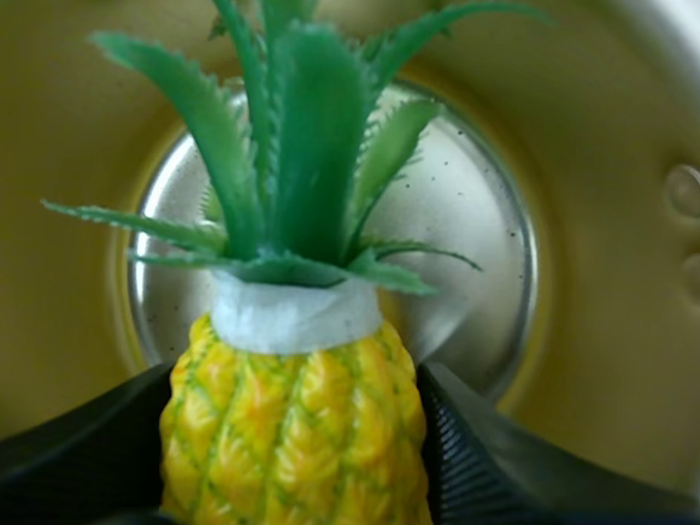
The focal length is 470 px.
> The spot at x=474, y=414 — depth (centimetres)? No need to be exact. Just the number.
9
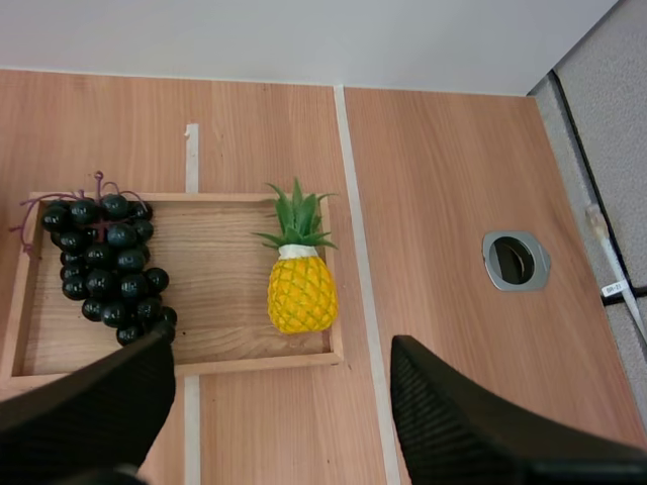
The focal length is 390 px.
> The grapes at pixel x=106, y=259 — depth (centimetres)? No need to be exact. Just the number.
30
